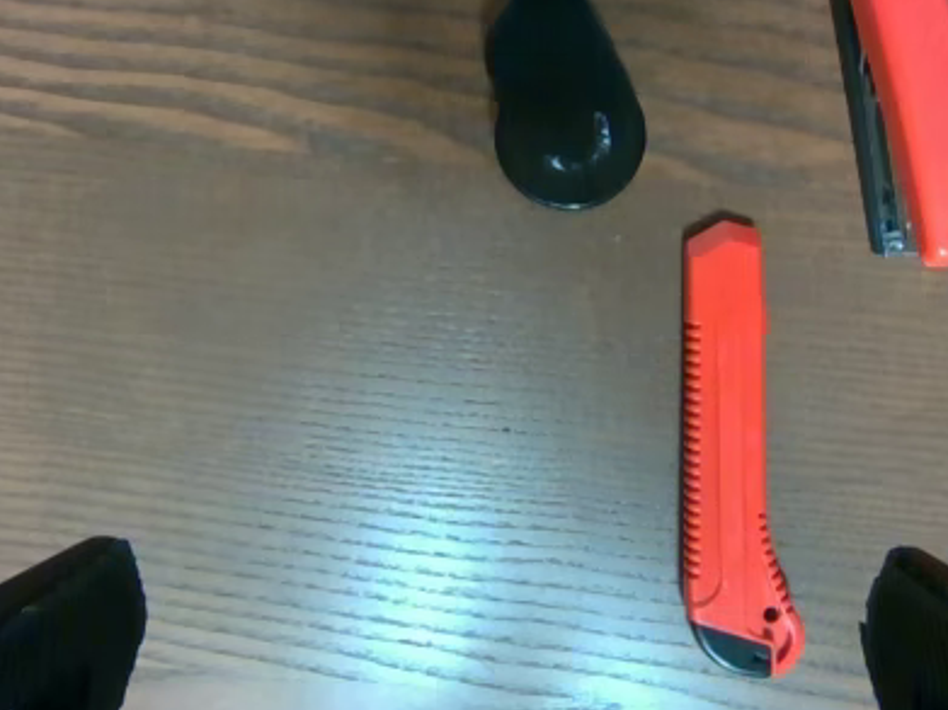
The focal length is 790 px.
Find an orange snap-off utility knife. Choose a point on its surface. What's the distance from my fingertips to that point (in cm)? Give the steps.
Where the fingertips would meet: pixel (492, 585), depth ≈ 9.5 cm
Orange snap-off utility knife: pixel (745, 619), depth ≈ 25.4 cm
Ahead = object depth - fingertip depth = 25.4 - 9.5 = 15.9 cm
Right of the fingertips ≈ 8.0 cm
Down from the fingertips ≈ 6.8 cm
Distance = √(ahead² + right² + down²) = √(15.9² + 8.0² + 6.8²) = 19.1 cm
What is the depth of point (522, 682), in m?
0.27
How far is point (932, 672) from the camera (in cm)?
8.1
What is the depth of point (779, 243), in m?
0.26
